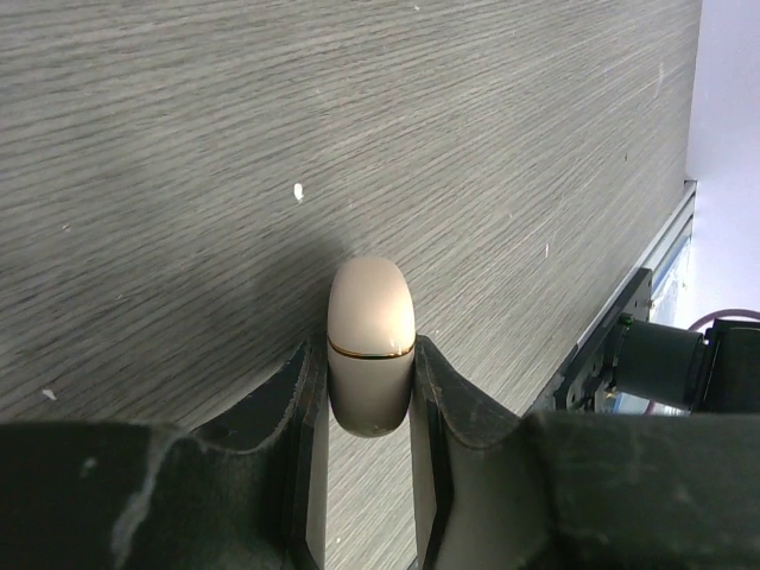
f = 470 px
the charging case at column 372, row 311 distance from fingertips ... 1.3 inches
